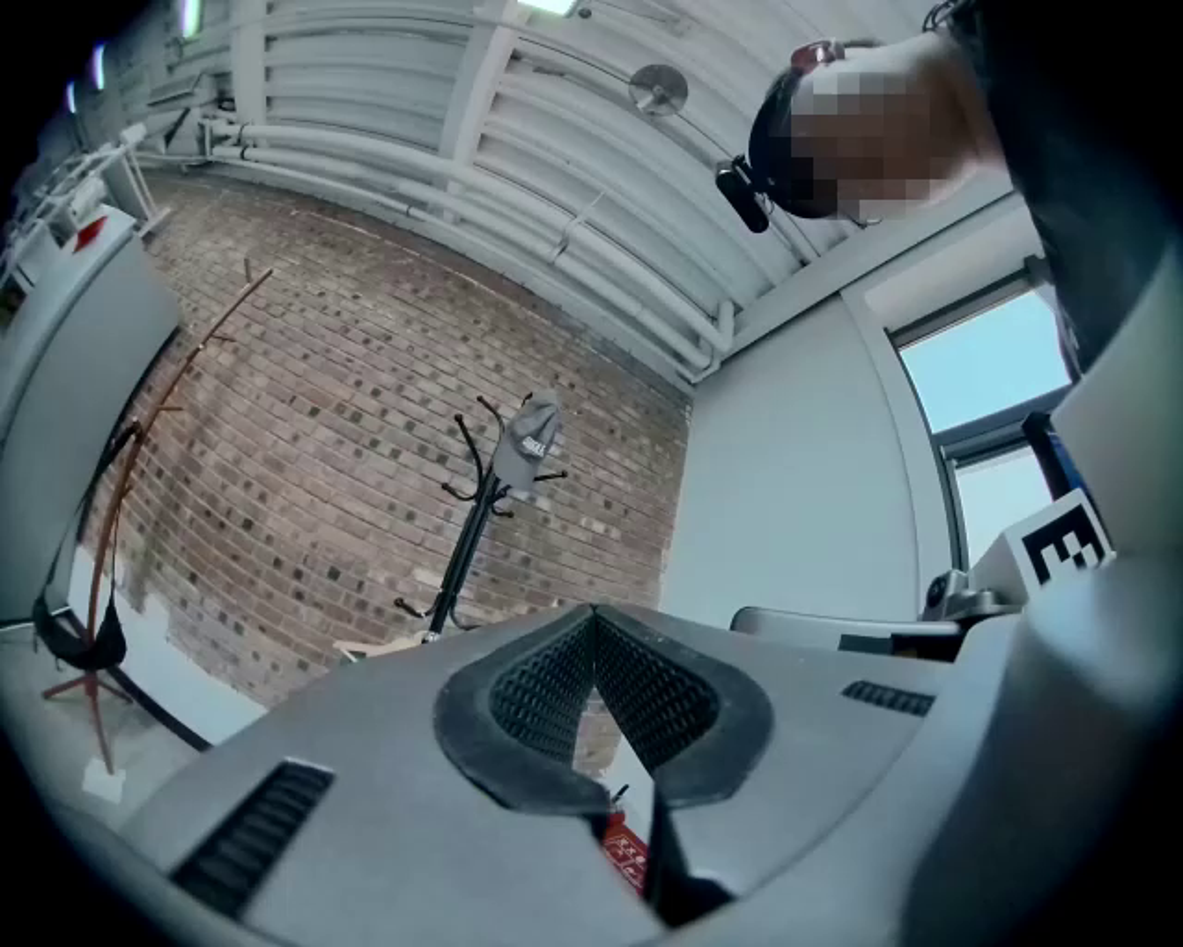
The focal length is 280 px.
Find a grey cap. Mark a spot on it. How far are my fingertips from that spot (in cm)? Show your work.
Where the fingertips would meet: at (608, 598), depth ≈ 11.0 cm
Grey cap: at (527, 439), depth ≈ 66.9 cm
Forward = object depth - fingertip depth = 66.9 - 11.0 = 55.9 cm
Right of the fingertips ≈ -15.8 cm
Down from the fingertips ≈ -13.1 cm
Total distance = √(forward² + right² + down²) = √(55.9² + (-15.8)² + (-13.1)²) = 59.5 cm
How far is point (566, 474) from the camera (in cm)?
84.2
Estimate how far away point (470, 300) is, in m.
1.188
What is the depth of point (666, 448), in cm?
158.3
